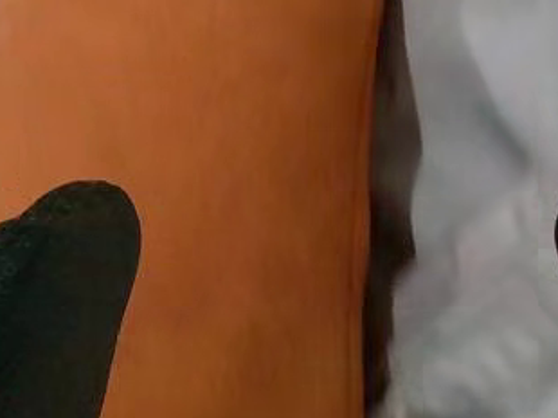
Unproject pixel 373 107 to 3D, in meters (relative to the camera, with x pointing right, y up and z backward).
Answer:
(0.033, 0.036, -0.254)

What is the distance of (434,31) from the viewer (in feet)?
0.814

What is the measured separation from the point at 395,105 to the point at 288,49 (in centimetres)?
4.6

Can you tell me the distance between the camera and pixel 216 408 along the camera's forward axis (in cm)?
17.8

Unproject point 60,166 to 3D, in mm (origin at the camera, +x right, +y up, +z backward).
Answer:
(-65, 13, -220)

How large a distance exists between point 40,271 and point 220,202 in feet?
0.411

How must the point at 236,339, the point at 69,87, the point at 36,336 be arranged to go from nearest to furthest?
1. the point at 36,336
2. the point at 236,339
3. the point at 69,87

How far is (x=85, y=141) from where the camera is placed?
218 mm

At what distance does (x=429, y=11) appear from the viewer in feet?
0.833

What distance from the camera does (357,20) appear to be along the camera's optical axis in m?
0.245

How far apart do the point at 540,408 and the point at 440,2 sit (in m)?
0.147

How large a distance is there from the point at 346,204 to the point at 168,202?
55mm

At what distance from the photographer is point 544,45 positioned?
8.48 inches

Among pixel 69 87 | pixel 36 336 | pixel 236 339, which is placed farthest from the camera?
pixel 69 87

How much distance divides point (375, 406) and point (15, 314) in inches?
5.80

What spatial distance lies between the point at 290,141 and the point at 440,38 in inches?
2.83

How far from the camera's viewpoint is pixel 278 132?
0.214 m

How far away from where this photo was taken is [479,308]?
19.0 cm

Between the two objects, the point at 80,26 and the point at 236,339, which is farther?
the point at 80,26

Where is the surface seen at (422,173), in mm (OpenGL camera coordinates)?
(46, 11, -230)

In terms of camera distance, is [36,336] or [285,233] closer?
[36,336]

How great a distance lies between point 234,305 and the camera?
188 millimetres

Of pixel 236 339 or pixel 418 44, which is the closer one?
pixel 236 339
